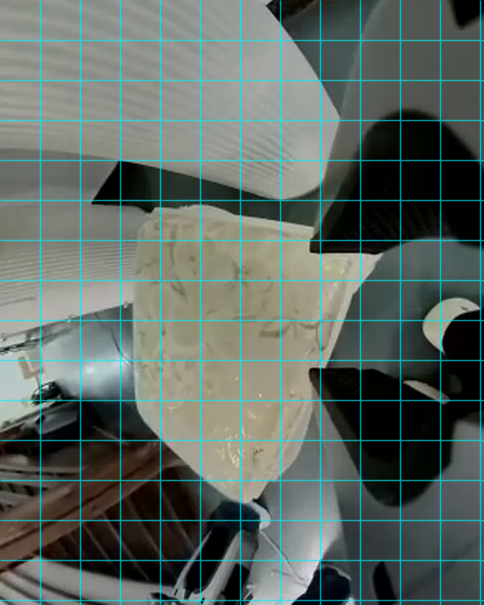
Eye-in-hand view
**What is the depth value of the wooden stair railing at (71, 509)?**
approximately 558 millimetres

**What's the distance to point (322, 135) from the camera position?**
approximately 359 millimetres

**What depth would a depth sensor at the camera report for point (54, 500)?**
approximately 530 millimetres

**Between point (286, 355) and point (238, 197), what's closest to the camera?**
point (286, 355)

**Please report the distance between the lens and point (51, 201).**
approximately 713 millimetres

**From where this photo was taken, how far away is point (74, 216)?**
approximately 573 millimetres

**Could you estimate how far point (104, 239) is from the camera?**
approximately 629 millimetres

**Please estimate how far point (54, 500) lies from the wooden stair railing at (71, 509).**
approximately 78 millimetres

